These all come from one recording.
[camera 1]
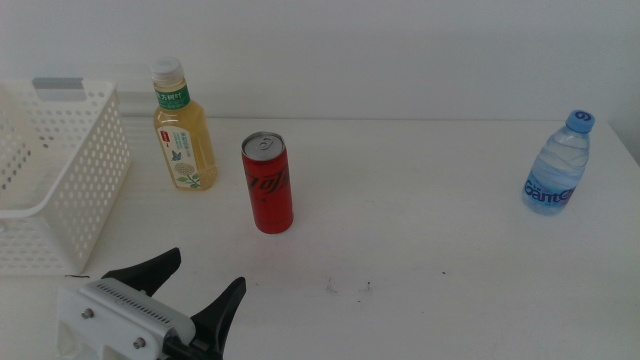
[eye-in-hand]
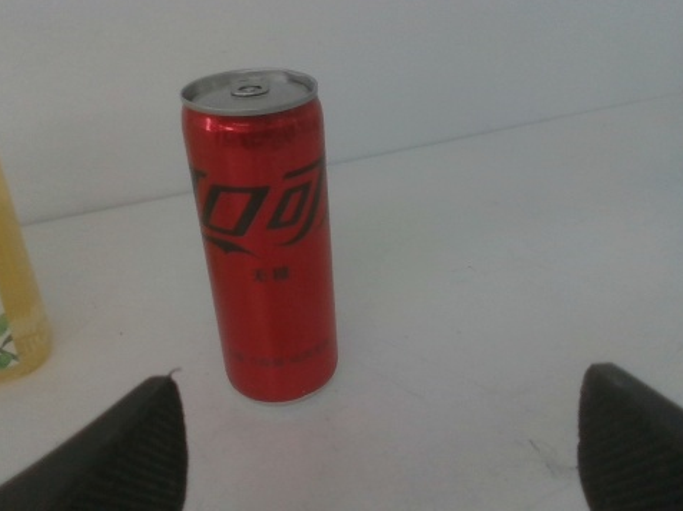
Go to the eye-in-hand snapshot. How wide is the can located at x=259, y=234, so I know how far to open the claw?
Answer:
5.2 centimetres.
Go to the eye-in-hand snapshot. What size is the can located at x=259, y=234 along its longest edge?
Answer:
15.3 centimetres.
